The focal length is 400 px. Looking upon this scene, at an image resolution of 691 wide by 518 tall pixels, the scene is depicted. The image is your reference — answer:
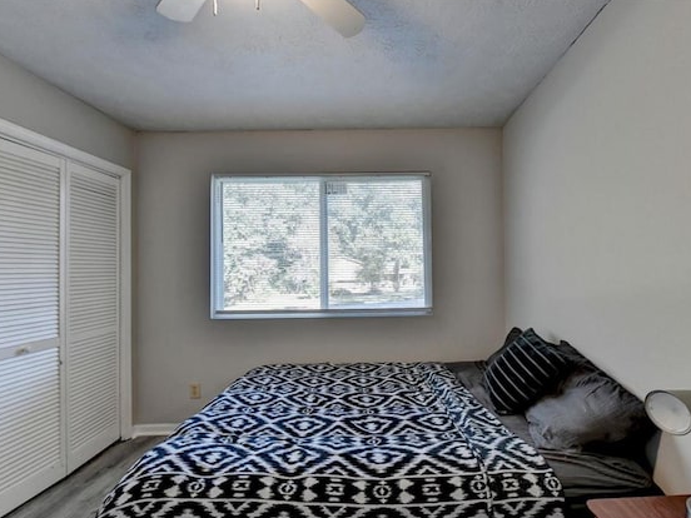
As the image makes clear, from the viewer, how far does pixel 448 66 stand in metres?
2.22

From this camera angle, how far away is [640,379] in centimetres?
153

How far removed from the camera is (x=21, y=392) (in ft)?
7.53

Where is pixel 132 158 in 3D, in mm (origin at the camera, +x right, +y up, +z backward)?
(-1700, 804, -3271)

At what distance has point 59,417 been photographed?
8.36 ft

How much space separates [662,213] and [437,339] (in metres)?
1.99

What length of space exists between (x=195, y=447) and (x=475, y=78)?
7.92 ft

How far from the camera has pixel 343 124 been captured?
309 cm

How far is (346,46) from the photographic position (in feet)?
6.69

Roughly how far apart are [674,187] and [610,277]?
1.65 ft

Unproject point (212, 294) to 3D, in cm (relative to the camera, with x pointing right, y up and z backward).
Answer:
(-103, -28, -313)

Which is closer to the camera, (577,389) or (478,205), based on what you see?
(577,389)

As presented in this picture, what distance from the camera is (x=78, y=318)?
2718mm

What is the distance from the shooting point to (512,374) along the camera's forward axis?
6.53ft

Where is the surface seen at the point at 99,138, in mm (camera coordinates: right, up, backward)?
(-1728, 850, -2897)

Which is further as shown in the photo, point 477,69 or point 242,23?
point 477,69

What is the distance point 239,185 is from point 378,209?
111cm

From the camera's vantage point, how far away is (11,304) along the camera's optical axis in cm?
225

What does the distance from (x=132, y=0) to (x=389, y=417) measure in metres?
2.19

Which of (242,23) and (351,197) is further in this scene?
(351,197)

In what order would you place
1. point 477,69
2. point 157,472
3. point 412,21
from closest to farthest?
point 157,472
point 412,21
point 477,69

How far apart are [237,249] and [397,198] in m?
1.32

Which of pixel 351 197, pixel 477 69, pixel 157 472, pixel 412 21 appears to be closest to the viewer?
pixel 157 472
